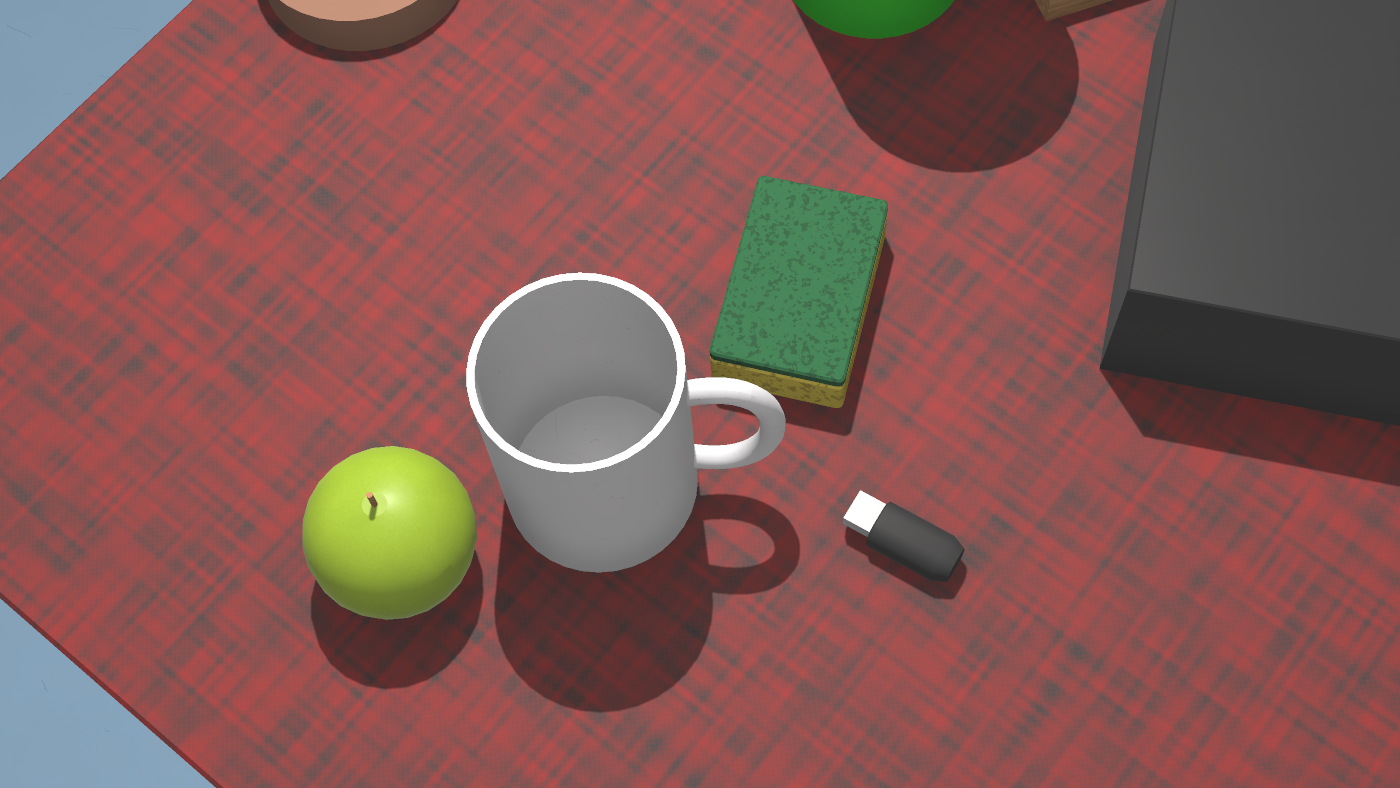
What depth does the camera see the mug at (x=594, y=403) at? Reply in plain English.
Answer: Roughly 81.6cm from the viewpoint.
Relative to the spot at pixel (x=1228, y=283), how far back does the spot at pixel (x=1121, y=142) sit? Reply in plain English.
Answer: Estimated 11.3cm.
Report the depth value at the sponge at (x=799, y=290). Reply in plain English.
Answer: Roughly 80.6cm.
